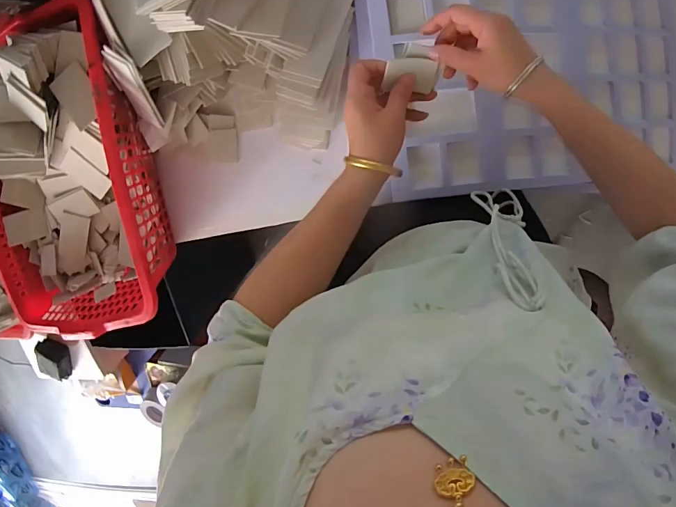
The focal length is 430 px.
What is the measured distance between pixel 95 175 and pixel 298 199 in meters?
0.326

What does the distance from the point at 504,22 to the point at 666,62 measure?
31.5 centimetres

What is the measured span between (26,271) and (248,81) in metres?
0.531

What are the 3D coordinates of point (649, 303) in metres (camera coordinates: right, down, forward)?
(0.237, 0.043, 0.264)

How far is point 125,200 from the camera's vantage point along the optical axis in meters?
0.512

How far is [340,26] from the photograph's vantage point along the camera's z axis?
50.6cm

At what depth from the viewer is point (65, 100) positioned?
1.574 feet

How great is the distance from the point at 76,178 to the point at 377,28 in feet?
1.606

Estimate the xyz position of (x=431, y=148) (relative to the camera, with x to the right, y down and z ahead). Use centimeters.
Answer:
(11.5, -13.0, 51.2)

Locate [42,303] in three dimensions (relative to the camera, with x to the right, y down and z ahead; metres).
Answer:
(-0.546, 0.101, 0.646)

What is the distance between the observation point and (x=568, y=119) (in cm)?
34.3

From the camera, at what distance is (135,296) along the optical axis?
60.7cm

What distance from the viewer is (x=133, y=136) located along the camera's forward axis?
0.566 meters

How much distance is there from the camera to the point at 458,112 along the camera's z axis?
48.9cm

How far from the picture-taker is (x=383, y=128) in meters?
0.402

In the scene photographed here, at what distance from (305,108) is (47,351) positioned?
1320 mm

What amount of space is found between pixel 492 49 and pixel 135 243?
473mm

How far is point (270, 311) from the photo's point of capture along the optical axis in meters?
0.417
